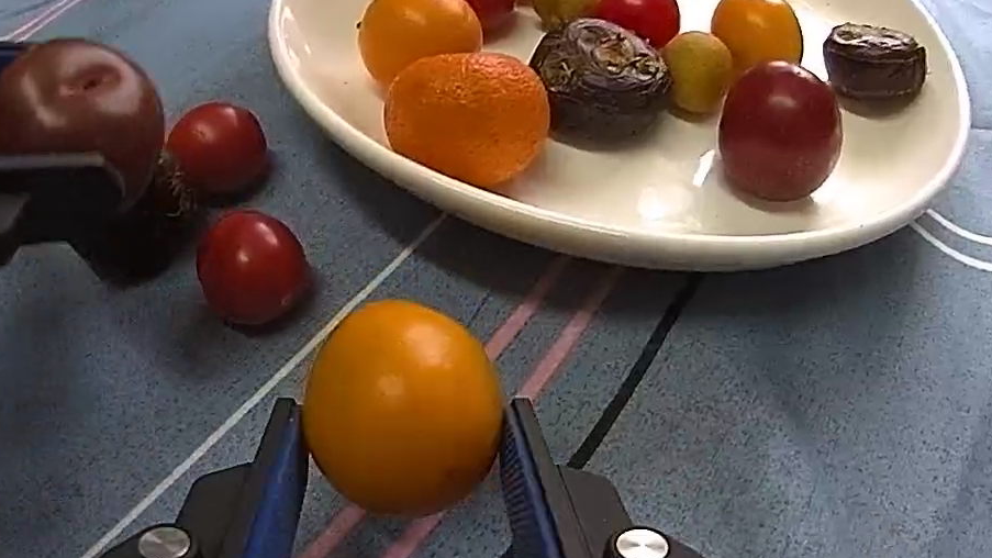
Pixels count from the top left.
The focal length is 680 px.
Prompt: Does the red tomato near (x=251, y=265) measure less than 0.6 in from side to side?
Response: no

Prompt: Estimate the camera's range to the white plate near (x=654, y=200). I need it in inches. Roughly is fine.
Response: approx. 7 in

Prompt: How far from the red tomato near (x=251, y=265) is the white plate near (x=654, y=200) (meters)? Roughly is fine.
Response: approx. 0.11 m

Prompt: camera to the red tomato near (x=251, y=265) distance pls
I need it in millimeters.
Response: approx. 166 mm

